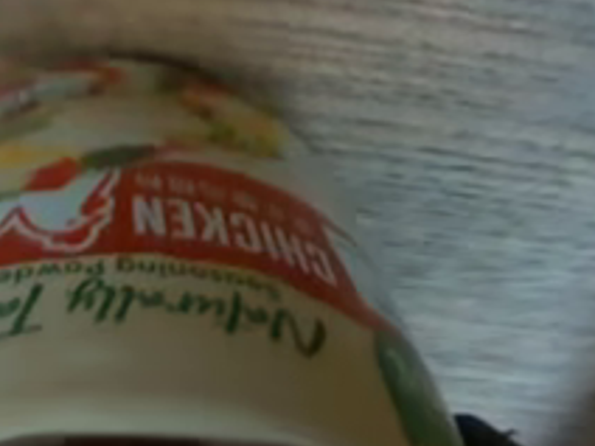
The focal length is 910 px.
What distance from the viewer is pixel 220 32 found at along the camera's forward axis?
10.6 centimetres

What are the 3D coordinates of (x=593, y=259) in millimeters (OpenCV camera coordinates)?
(39, 4, 136)

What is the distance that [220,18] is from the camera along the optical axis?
105mm

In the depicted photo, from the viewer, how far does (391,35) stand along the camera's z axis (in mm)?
111

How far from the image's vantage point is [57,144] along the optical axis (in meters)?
0.086

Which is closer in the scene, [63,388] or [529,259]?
[63,388]

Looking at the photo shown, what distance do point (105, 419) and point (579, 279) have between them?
3.59 inches

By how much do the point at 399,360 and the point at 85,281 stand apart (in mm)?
28

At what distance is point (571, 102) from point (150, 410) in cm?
7.8

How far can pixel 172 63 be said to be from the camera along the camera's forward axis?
10.7cm

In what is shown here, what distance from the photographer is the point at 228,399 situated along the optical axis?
66mm

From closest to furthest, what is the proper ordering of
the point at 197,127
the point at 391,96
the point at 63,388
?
1. the point at 63,388
2. the point at 197,127
3. the point at 391,96

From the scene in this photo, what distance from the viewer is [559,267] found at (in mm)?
135

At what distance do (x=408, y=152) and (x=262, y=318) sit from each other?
52 mm

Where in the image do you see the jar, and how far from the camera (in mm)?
(110, 279), 72 mm

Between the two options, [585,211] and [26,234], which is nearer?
[26,234]

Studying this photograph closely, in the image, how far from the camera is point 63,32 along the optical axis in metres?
0.102

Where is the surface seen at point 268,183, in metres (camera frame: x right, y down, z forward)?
(-0.003, -0.004, 0.092)
